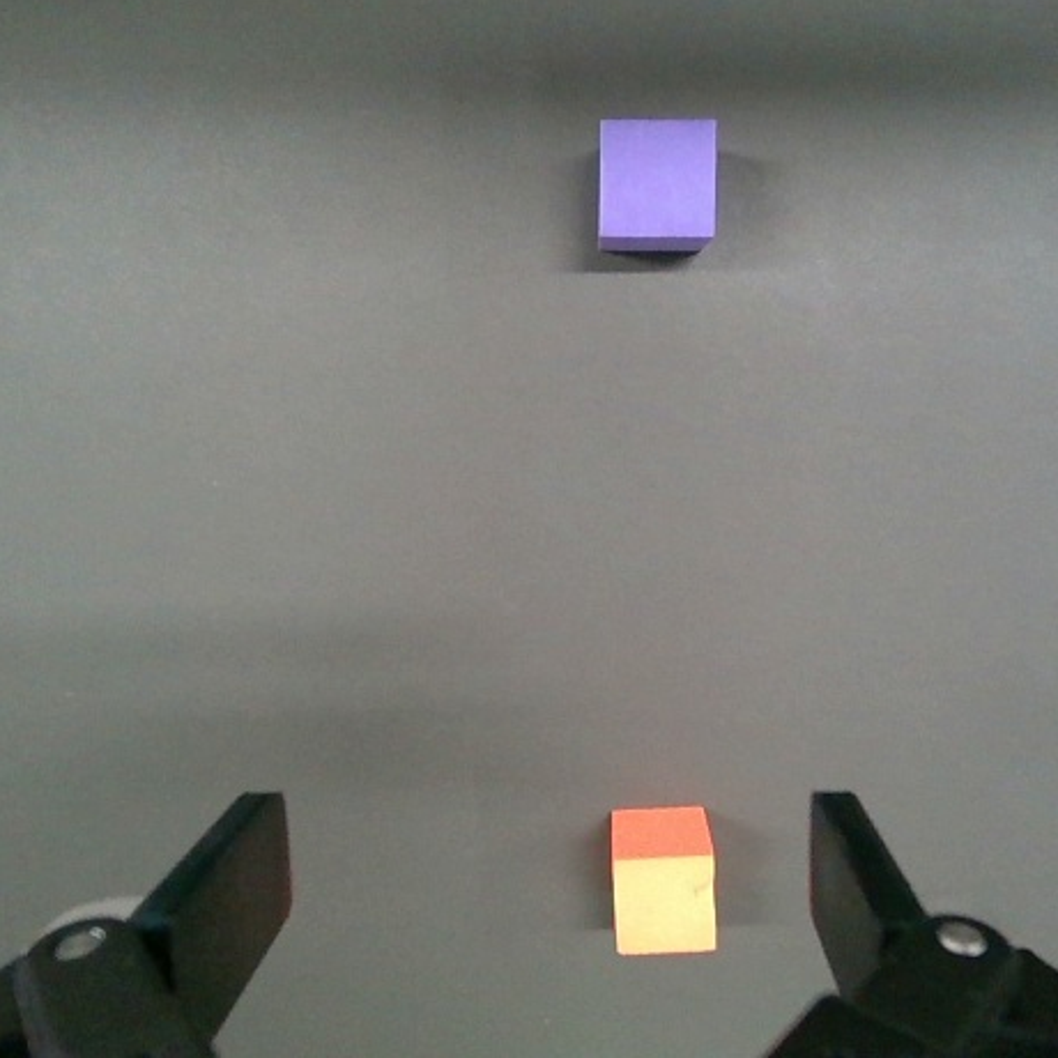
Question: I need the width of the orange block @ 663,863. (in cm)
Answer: roughly 6.0 centimeters

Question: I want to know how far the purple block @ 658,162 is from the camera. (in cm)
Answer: roughly 47.0 centimeters

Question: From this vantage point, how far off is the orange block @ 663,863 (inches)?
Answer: roughly 20.8 inches

